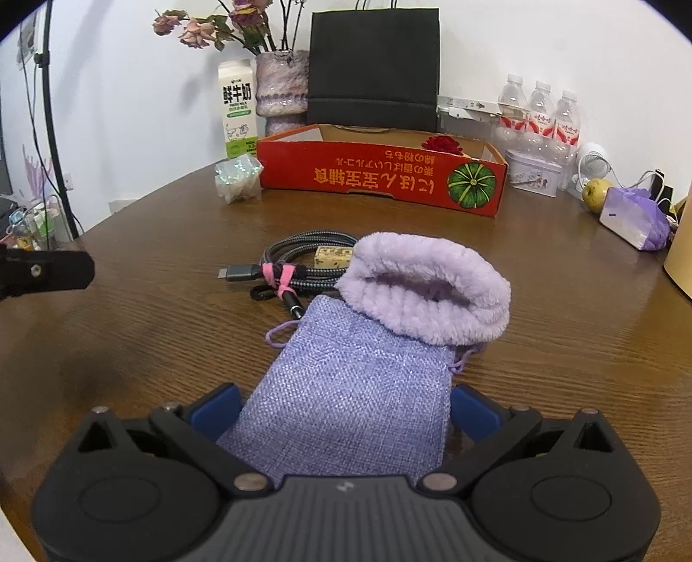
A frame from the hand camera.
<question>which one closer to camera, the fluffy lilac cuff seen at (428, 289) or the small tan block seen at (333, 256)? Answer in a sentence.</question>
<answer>Between the fluffy lilac cuff seen at (428, 289) and the small tan block seen at (333, 256), the one more in the foreground is the fluffy lilac cuff.</answer>
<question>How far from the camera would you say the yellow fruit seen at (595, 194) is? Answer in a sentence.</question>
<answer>The depth of the yellow fruit seen at (595, 194) is 40.7 centimeters.</answer>
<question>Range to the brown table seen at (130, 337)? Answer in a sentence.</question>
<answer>The brown table seen at (130, 337) sits 18.8 centimeters from the camera.</answer>
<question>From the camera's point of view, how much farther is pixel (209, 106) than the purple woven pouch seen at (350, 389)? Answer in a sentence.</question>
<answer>Seen from the camera, pixel (209, 106) lies further off than the purple woven pouch seen at (350, 389) by about 53.6 centimeters.</answer>
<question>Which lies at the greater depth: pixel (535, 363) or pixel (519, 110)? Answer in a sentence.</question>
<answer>Seen from the camera, of pixel (535, 363) and pixel (519, 110) the further one is pixel (519, 110).</answer>
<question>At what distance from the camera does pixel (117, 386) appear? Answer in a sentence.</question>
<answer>In this image, the depth of pixel (117, 386) is roughly 15.5 centimeters.</answer>
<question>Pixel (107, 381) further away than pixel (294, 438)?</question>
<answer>Yes.</answer>
